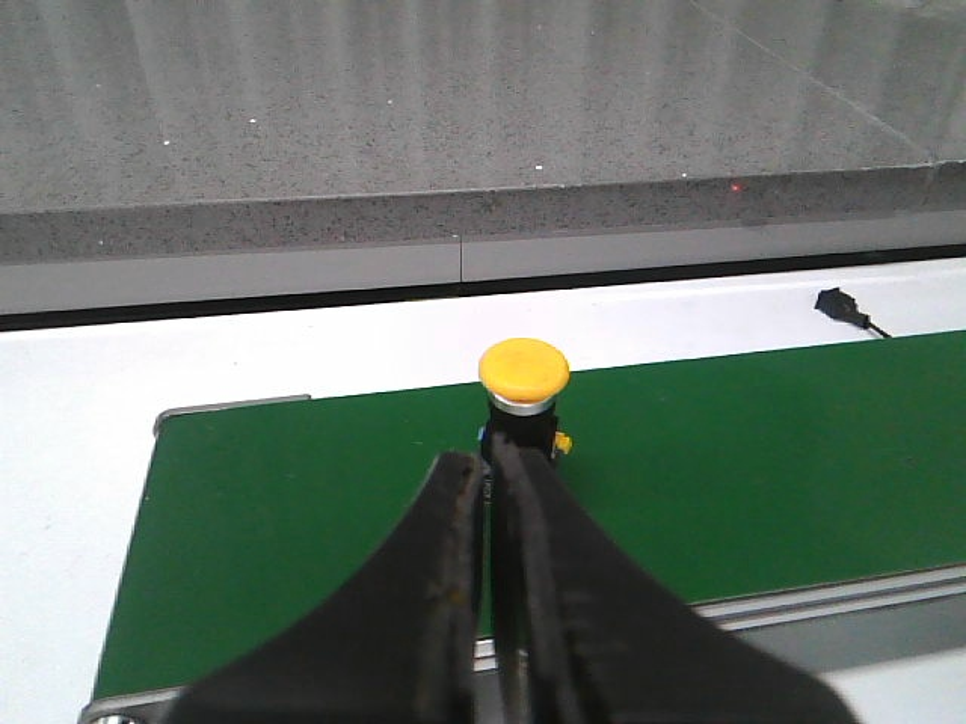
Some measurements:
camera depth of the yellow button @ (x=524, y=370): 11.7 in
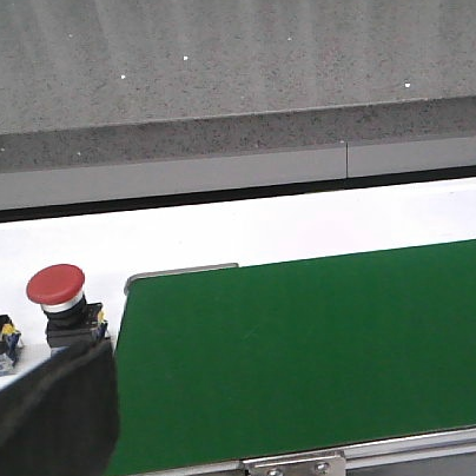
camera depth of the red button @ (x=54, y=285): 15.8 in
